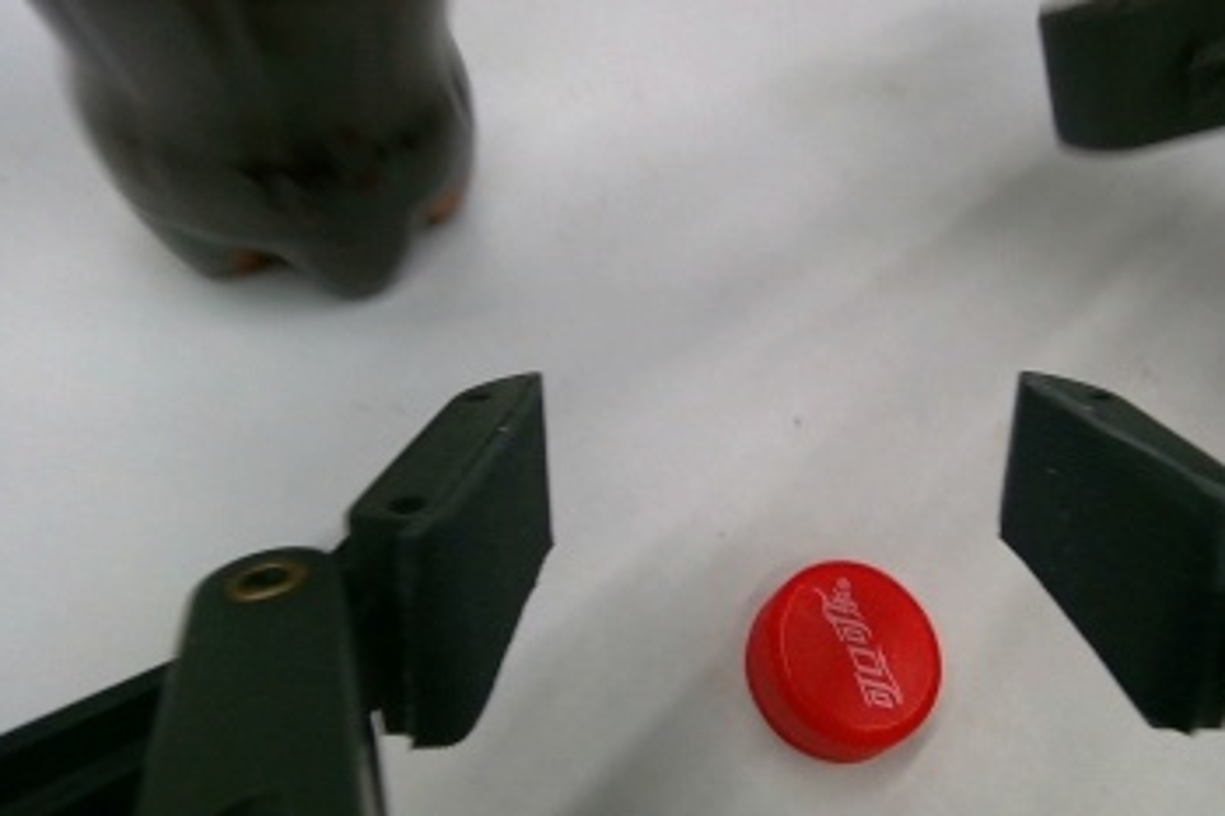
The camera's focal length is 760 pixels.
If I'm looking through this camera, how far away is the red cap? 4.7 in
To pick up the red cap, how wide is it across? 1.2 in
